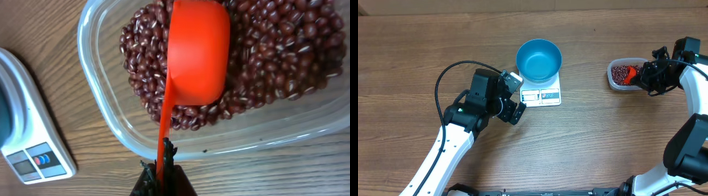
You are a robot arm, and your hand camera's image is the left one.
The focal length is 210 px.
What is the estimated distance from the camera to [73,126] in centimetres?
28.6

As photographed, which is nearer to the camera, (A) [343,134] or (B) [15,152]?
(A) [343,134]

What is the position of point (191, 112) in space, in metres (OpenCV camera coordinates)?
(0.011, 0.010, 0.141)

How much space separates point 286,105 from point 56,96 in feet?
0.904

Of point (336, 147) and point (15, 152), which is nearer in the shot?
point (336, 147)

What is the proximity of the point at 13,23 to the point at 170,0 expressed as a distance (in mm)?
267

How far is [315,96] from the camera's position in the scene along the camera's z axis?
0.155m

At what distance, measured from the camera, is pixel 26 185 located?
15.71 inches

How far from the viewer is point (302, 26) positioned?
0.114m

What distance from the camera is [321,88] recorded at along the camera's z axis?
0.371ft

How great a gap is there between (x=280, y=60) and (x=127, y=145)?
109 mm

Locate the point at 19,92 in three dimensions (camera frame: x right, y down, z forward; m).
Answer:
(-0.204, -0.007, 0.271)

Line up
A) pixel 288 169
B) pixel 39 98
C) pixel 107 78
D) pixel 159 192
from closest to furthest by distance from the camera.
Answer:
pixel 159 192, pixel 288 169, pixel 107 78, pixel 39 98

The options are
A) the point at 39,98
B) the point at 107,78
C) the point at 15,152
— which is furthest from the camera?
the point at 15,152

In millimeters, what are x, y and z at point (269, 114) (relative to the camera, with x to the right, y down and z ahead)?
(75, 13, 172)

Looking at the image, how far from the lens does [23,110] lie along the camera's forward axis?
0.910 feet

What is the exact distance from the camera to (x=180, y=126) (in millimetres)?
152

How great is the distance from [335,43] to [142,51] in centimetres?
11.4

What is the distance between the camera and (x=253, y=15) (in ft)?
0.399

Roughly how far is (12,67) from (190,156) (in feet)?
0.909

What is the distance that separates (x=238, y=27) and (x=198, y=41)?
3.3 centimetres

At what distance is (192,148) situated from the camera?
127 millimetres
